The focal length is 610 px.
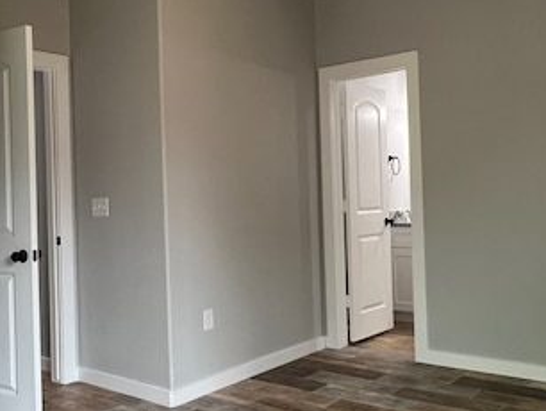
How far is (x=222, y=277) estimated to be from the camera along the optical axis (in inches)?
157

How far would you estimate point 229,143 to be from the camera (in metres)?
4.07

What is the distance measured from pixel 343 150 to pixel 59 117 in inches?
86.9

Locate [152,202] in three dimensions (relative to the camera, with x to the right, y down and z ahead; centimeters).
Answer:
(-73, -2, 366)

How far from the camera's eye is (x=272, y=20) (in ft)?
14.5

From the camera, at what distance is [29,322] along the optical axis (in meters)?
3.12

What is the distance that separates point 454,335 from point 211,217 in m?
1.88

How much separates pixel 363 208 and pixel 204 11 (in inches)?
84.6

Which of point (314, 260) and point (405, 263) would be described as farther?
point (405, 263)

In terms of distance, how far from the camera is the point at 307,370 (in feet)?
14.1

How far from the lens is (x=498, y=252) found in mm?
4074

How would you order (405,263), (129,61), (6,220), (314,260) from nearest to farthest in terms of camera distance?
(6,220), (129,61), (314,260), (405,263)

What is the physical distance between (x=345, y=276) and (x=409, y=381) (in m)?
1.12

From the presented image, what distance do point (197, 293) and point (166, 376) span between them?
1.70ft

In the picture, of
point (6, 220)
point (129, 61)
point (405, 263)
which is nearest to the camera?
point (6, 220)

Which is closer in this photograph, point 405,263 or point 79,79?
point 79,79

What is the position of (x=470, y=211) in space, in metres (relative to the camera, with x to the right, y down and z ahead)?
(1.33, 0.04, 4.17)

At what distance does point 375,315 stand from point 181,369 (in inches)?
83.9

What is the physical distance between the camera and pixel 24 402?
3107mm

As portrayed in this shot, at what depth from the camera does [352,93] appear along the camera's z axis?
16.6 ft

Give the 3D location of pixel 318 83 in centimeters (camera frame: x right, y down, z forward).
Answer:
(36, -98, 486)

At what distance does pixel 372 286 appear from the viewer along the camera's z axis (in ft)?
17.2
